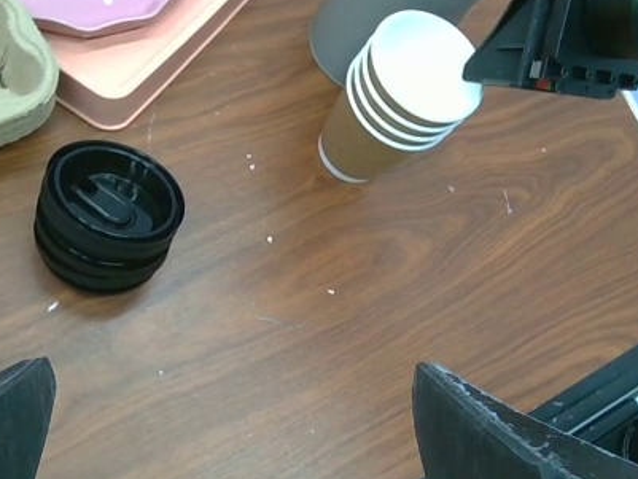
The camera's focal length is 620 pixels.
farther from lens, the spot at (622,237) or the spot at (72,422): the spot at (622,237)
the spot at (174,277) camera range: 18.0 inches
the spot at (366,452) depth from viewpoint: 18.5 inches
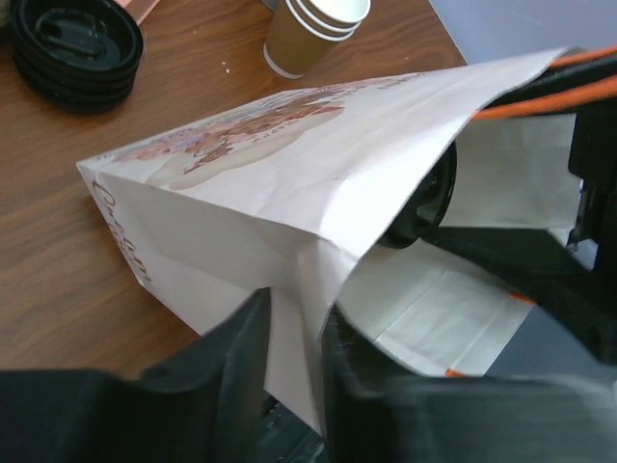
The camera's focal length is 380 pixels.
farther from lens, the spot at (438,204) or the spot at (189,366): the spot at (438,204)
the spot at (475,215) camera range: 9.3 inches
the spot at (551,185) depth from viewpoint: 8.3 inches
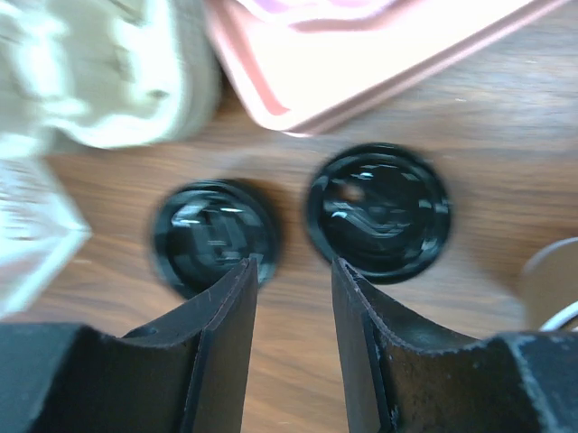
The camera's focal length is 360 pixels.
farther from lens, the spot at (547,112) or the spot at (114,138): the spot at (114,138)
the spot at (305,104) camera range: 7.7 inches
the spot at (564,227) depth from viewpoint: 7.7 inches
